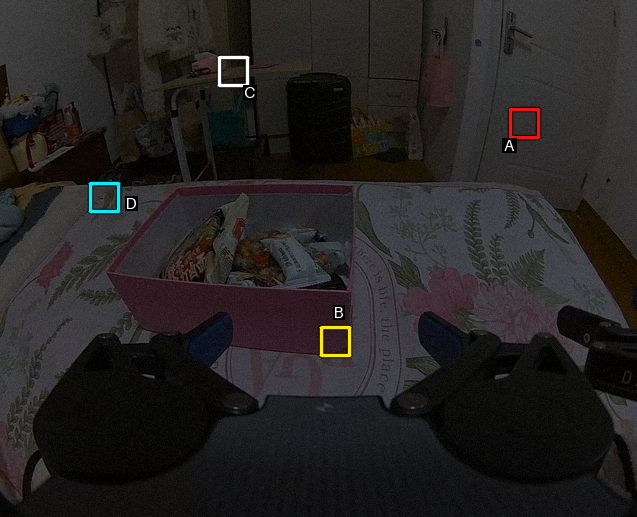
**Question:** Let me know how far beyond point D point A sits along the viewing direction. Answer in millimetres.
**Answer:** 474 mm

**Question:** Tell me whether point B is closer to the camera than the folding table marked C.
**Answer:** yes

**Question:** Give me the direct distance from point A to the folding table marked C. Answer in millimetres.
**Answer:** 1372 mm

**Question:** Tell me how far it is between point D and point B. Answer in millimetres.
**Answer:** 772 mm

